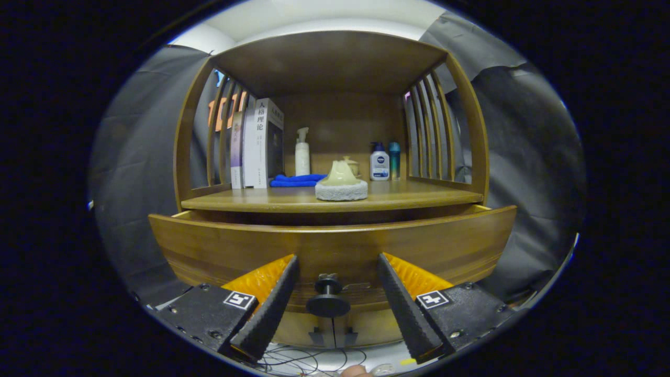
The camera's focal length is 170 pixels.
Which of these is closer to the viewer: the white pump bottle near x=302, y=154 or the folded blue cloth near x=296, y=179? the folded blue cloth
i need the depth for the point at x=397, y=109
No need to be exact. around 0.52 metres
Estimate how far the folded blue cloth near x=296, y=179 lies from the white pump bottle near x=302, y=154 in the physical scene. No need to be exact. around 0.12 metres
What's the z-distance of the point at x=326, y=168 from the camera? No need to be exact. around 0.55 metres
